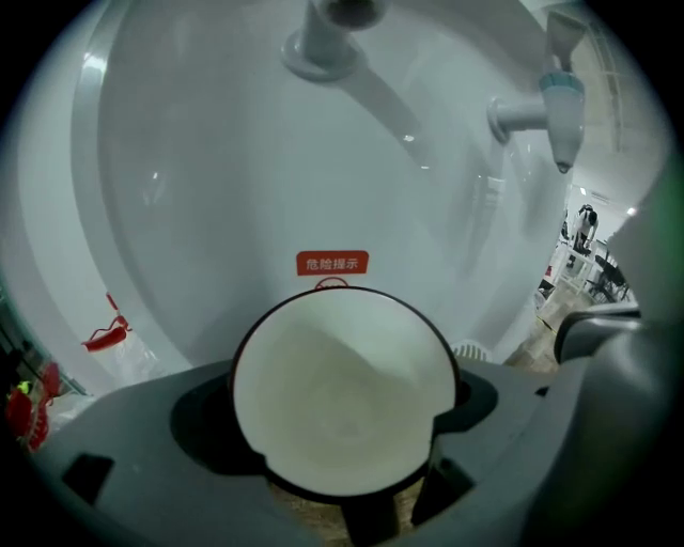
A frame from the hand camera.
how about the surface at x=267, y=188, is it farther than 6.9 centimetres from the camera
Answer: yes
